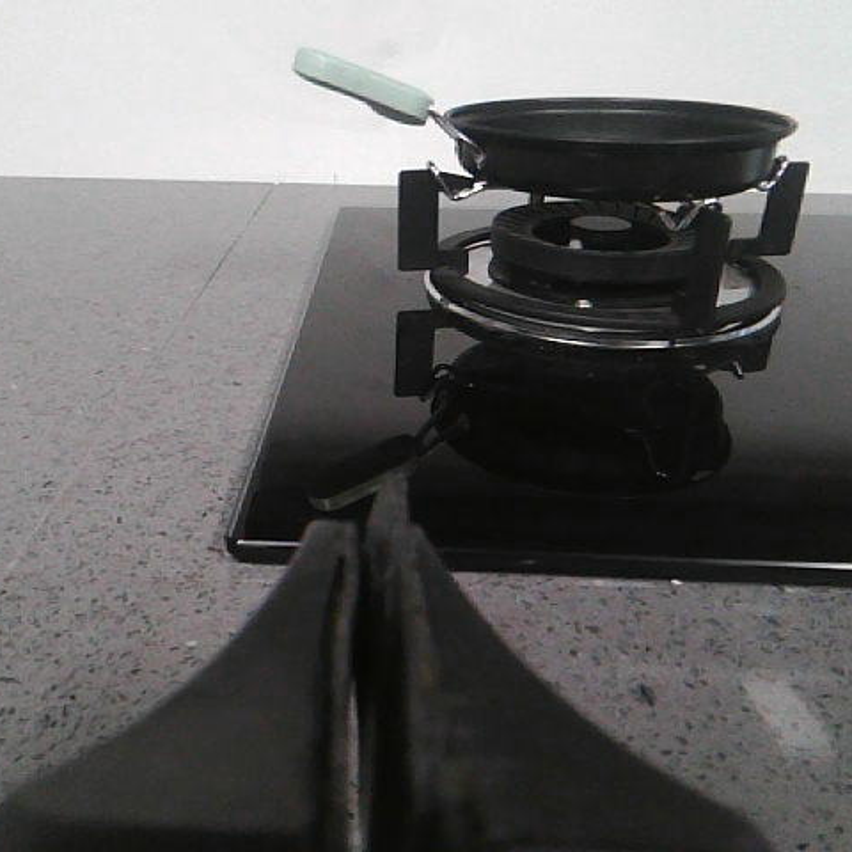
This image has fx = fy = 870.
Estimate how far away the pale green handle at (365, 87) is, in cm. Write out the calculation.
Physical size ≈ 6.1 cm
Endpoints: (295, 60), (428, 112)
Size in pixels = √((428 − 295)² + (112 − 60)²) = 143 px
Depth = focal length × physical size / size in pixels = 870 × 6.1 / 143 = 37.1 cm
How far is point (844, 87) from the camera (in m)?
0.665
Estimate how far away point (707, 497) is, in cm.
27.6
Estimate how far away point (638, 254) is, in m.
0.396
